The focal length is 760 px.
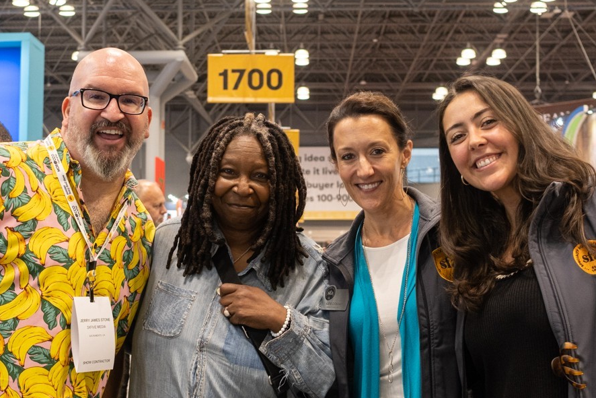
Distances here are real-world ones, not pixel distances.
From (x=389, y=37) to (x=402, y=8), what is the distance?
3.54 metres

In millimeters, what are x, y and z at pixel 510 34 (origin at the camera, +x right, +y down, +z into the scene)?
(5202, -4030, 18795)

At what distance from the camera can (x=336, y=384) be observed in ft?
6.72

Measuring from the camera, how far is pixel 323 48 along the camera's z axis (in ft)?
66.1

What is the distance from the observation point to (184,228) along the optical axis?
207 centimetres

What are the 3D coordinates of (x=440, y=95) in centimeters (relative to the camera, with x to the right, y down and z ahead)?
(407, -293, 2173)

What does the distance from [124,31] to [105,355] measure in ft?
56.9

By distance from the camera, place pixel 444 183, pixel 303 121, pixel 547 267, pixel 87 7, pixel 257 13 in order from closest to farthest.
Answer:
pixel 547 267, pixel 444 183, pixel 87 7, pixel 257 13, pixel 303 121

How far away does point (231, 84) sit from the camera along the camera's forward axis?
362 inches

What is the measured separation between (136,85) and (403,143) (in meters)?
0.85

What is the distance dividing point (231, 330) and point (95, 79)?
770 millimetres

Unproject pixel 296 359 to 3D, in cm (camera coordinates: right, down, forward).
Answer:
(0, 40, 191)

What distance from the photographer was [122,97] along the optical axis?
6.79ft

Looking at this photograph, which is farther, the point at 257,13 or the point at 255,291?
the point at 257,13

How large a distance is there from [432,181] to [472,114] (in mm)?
19692

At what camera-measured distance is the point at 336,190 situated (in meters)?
20.8

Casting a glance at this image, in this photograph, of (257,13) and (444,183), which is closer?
(444,183)

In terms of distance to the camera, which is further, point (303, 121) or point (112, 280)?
point (303, 121)

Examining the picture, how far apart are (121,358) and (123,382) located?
9 centimetres

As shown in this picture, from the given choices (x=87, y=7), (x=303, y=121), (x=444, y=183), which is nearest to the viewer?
(x=444, y=183)

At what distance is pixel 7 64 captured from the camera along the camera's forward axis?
21.2ft

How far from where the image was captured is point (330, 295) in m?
2.11

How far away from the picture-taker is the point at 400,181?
2.34 m
